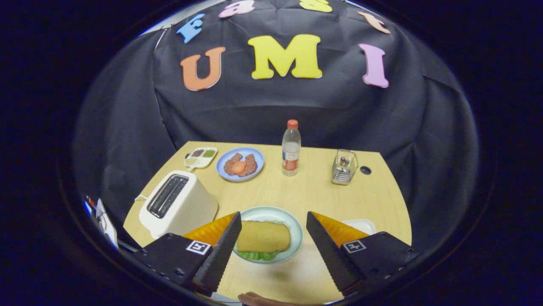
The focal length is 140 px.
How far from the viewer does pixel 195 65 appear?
51.7 centimetres

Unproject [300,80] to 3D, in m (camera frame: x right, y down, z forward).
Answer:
(0.123, -0.430, 0.580)

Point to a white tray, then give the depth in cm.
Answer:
(361, 224), 30.6 cm

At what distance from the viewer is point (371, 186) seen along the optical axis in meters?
0.431

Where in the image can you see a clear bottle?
(291, 148)

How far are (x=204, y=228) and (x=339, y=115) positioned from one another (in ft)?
2.538

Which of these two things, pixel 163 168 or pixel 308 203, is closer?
pixel 308 203

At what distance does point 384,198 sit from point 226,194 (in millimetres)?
601

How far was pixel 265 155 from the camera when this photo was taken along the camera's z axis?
63.5 centimetres

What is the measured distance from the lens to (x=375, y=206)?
0.356 meters

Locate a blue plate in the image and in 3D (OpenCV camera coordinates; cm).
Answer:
(258, 163), at (-6.9, 4.0, 56.6)

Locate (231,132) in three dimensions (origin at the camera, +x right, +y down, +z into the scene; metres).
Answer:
(-0.274, -0.163, 0.807)

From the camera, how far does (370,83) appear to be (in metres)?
0.487

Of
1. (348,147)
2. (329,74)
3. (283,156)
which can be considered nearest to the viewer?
(283,156)

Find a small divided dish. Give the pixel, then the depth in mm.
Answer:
(200, 157), 602 mm

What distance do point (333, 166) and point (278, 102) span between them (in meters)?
0.461

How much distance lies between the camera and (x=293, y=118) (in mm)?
721

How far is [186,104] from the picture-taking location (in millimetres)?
682

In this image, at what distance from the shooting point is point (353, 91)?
551 mm

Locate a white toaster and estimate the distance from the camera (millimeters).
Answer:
(178, 204), 223 millimeters

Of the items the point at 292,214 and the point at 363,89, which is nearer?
the point at 292,214

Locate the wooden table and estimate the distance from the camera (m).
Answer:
(373,199), 0.379 m

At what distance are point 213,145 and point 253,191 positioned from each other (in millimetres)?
423
